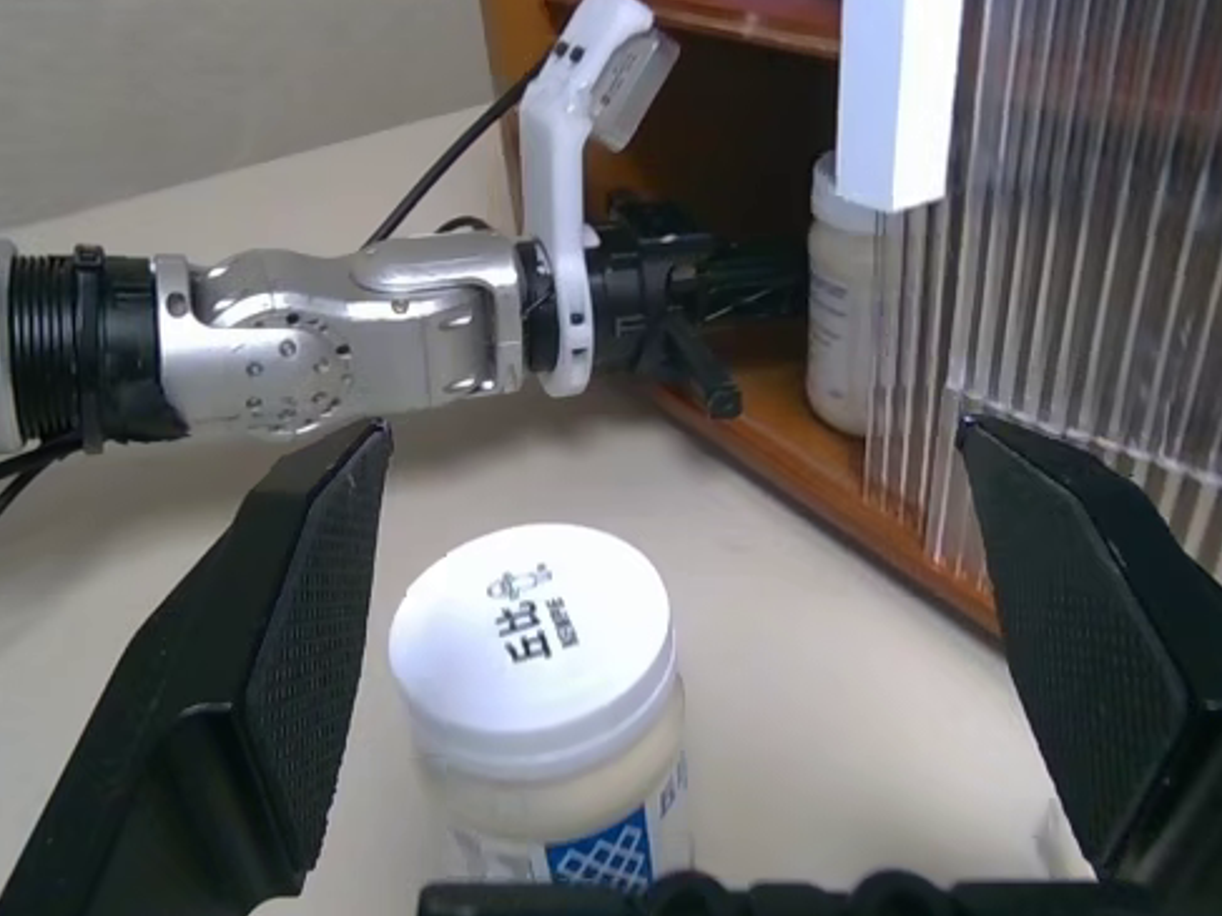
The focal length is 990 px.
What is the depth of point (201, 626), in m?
0.07
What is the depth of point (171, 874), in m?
0.07
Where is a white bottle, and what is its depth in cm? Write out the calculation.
Pixel: (533, 646)
Edges: (414, 735), (682, 692)
Apparent size = √((682 − 414)² + (735 − 692)²) = 271 px
Physical size ≈ 5.0 cm
Distance = focal length × physical size ÷ apparent size = 990 × 5.0 ÷ 271 = 18.3 cm
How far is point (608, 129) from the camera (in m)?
0.32
